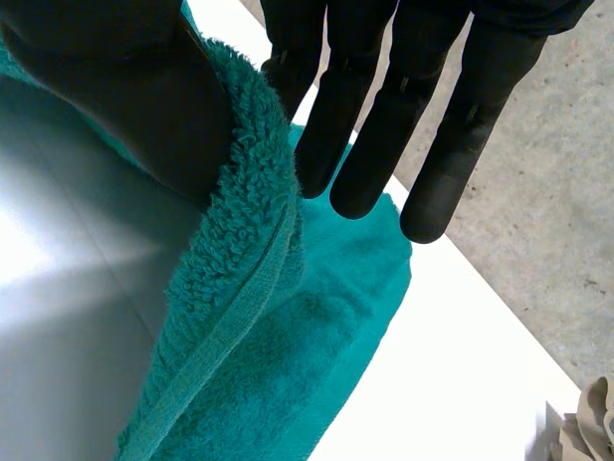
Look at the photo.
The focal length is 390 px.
Estimate how far from the lens the spot at column 545, row 81 is. Measure in centimetres. Round it. Answer in JSON. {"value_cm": 53}
How far into the scene is the spot at column 534, row 419, counting from the camera? Measure in centimetres. Round it. Answer in JSON. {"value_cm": 37}
Give me the range from the camera to the spot at column 569, row 423. Measure in centimetres. Round it. Answer in JSON. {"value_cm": 33}
Which of the spot at column 606, row 109 and the spot at column 119, row 329 is the camera farther from? Answer in JSON. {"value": "spot at column 606, row 109"}
Does the spot at column 560, row 120 or the spot at column 110, row 301 sit farther from the camera? Answer in JSON. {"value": "spot at column 560, row 120"}
How far does the spot at column 569, row 423 sit from the spot at column 560, row 120? Measure in centimetres. Round it. Answer in JSON. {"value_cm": 39}
How far apart, point to point, are the spot at column 606, row 109 and the spot at column 110, row 301? Measure in centimetres. Round it. Answer in JSON. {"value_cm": 61}
